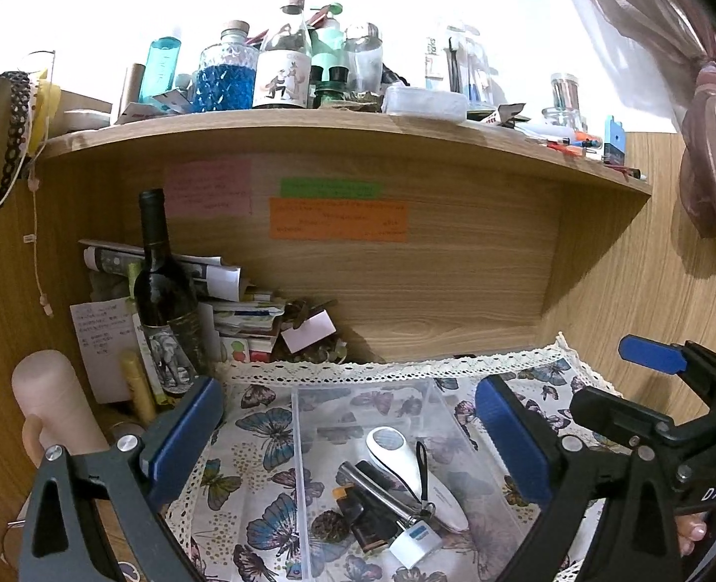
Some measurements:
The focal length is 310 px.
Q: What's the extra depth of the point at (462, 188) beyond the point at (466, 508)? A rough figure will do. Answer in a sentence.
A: From the camera, the point at (462, 188) is more distant than the point at (466, 508) by 21 centimeters.
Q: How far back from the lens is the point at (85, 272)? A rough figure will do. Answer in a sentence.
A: The distance between the lens and the point at (85, 272) is 28 centimeters.
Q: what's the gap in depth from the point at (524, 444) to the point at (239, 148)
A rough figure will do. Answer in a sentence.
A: Relative to the camera, the point at (239, 148) is deeper than the point at (524, 444) by 26 centimeters.
